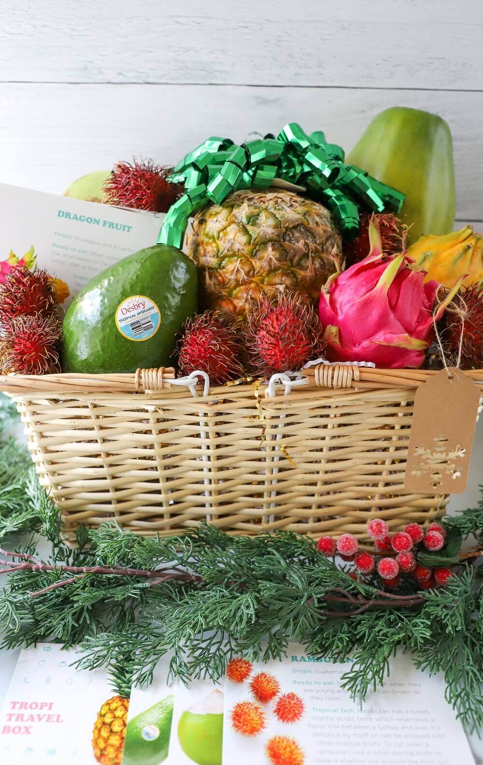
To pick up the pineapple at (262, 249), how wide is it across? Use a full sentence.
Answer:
The width across the pineapple at (262, 249) works out to 115 mm.
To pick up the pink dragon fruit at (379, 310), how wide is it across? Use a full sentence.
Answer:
The width across the pink dragon fruit at (379, 310) works out to 85 mm.
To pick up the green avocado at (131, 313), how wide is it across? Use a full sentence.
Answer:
The width across the green avocado at (131, 313) works out to 85 mm.
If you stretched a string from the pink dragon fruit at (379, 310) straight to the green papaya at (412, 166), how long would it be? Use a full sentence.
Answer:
The straight-line distance between the pink dragon fruit at (379, 310) and the green papaya at (412, 166) is 226 mm.
